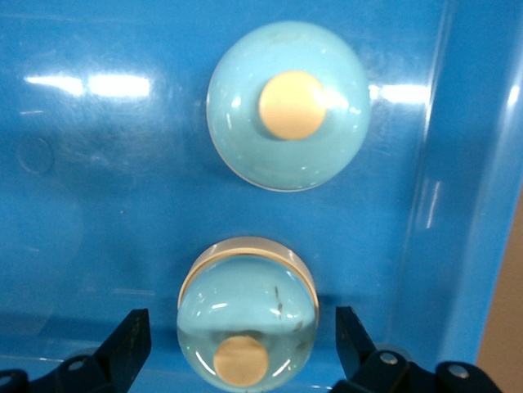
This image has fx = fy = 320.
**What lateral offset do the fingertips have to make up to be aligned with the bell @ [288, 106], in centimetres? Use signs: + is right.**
1.7

